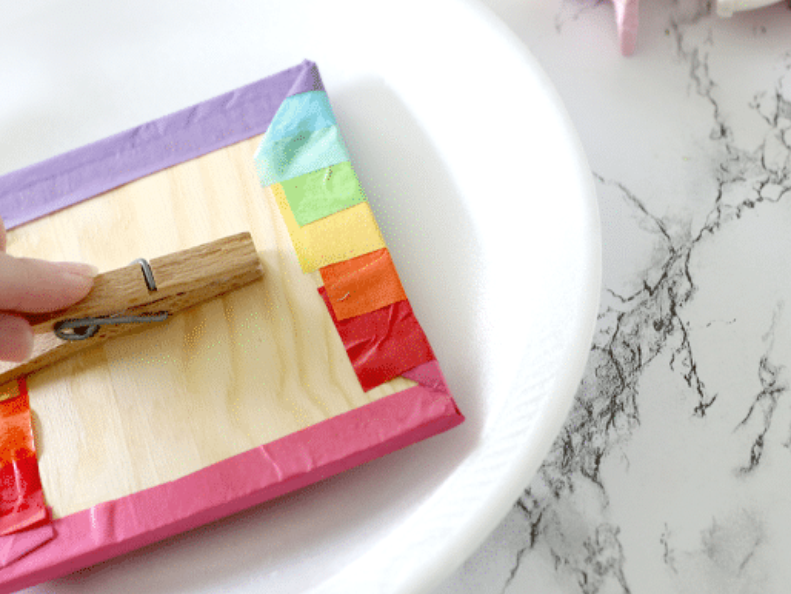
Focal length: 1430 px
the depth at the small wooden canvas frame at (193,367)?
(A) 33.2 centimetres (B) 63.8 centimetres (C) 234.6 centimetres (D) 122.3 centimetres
A
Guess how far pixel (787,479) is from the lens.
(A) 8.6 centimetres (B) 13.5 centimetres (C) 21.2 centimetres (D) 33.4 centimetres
D
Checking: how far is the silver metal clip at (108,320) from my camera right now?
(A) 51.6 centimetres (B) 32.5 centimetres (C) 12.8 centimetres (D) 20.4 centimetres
B
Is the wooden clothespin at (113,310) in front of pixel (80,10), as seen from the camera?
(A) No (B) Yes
B
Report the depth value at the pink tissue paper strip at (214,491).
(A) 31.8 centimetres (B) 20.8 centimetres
A
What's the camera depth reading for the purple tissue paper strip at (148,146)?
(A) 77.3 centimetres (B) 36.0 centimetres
B
